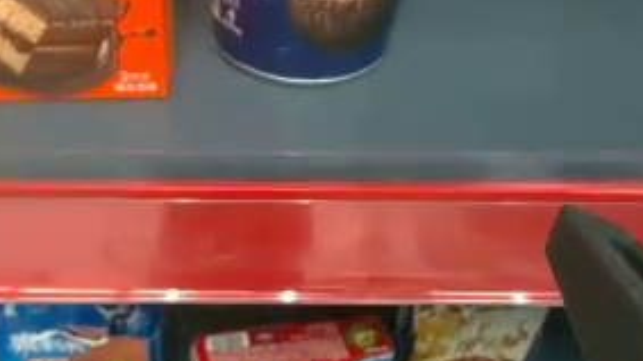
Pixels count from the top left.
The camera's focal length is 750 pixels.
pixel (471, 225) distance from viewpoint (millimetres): 238
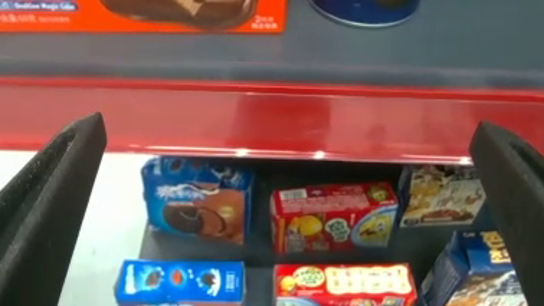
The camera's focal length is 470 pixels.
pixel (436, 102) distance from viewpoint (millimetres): 235
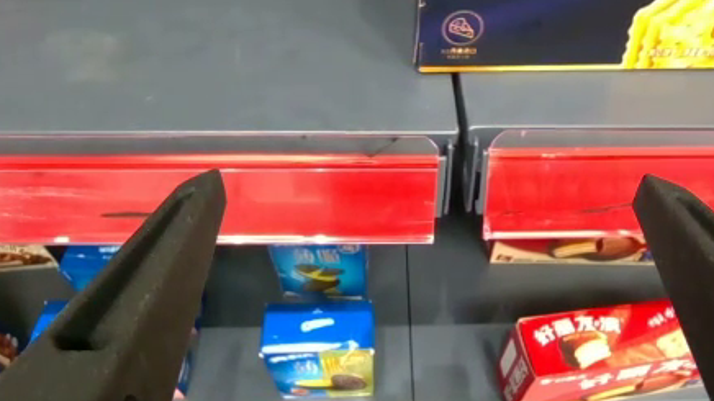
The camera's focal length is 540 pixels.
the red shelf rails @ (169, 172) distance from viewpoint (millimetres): 217
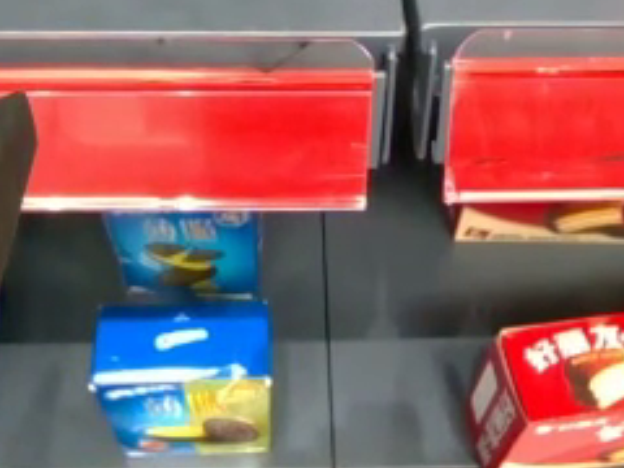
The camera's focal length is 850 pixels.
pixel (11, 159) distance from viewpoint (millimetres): 114
